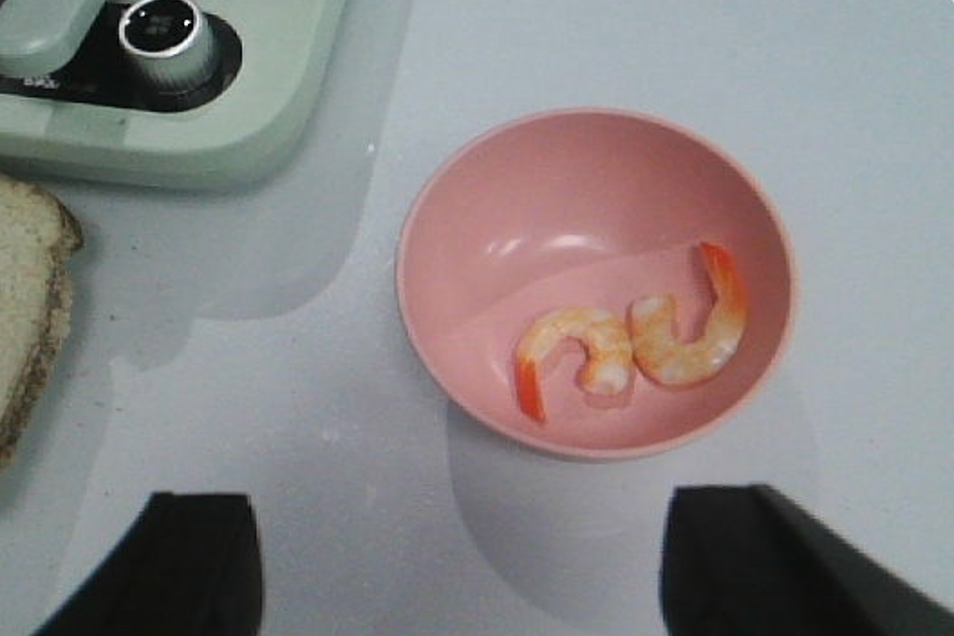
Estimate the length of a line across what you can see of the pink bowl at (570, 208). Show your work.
True size ≈ 13.4 cm
Opposite edges: (398, 283), (794, 283)
Apparent size = 794 - 398 = 396 px
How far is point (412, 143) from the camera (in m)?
0.404
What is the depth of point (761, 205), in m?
0.313
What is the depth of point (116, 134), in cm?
34.1
